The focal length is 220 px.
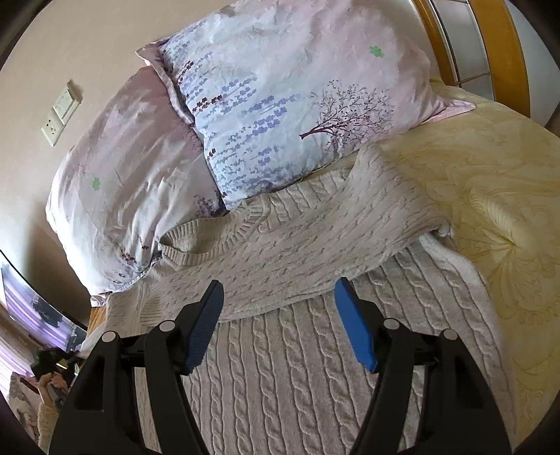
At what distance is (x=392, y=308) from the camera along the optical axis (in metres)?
0.138

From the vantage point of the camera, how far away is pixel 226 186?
1.029 ft

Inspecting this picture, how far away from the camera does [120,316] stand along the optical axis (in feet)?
1.015

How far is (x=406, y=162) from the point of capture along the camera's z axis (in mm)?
231

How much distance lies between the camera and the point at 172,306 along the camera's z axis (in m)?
0.260

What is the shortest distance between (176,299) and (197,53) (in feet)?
1.299

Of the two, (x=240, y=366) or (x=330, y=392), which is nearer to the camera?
(x=330, y=392)

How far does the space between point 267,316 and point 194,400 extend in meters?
0.119

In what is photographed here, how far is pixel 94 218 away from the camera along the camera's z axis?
30.2 cm

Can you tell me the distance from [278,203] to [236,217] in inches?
2.93

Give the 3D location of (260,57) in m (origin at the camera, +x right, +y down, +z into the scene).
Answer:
(-0.027, -0.242, 0.235)

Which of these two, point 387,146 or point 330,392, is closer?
point 330,392

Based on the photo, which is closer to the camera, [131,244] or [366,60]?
[366,60]

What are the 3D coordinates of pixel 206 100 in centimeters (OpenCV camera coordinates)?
(-11.2, -19.7, 27.8)

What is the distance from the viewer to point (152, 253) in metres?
0.366

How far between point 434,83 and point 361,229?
46.1 cm

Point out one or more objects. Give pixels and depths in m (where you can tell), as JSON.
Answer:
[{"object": "sweater", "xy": [297, 251], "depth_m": 0.218}, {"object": "bed", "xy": [507, 196]}]

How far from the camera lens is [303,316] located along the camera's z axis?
0.549 ft
